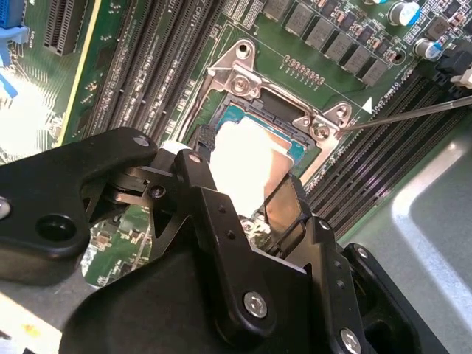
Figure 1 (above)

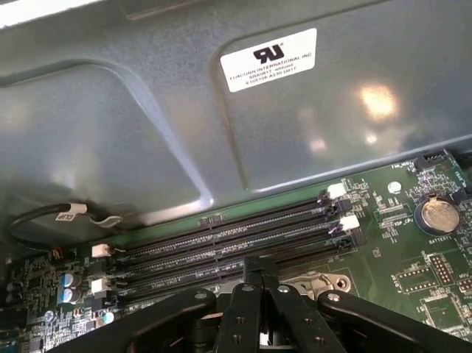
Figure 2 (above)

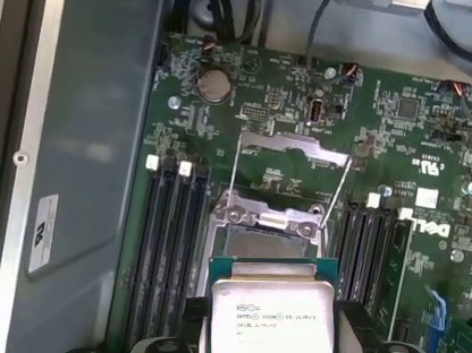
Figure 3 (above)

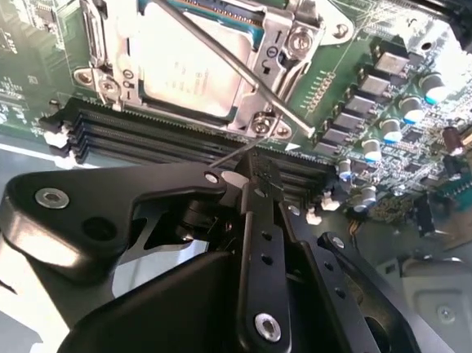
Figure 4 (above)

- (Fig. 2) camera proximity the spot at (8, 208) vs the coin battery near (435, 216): spot at (8, 208)
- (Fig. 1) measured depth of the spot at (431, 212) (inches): 6.0
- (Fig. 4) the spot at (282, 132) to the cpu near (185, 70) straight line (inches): 2.3
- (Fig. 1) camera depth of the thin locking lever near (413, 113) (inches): 4.3
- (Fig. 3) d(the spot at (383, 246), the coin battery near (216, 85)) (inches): 5.7
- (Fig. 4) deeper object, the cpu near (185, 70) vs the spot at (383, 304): cpu near (185, 70)
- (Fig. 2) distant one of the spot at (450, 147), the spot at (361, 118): spot at (450, 147)
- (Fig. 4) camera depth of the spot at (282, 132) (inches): 6.3
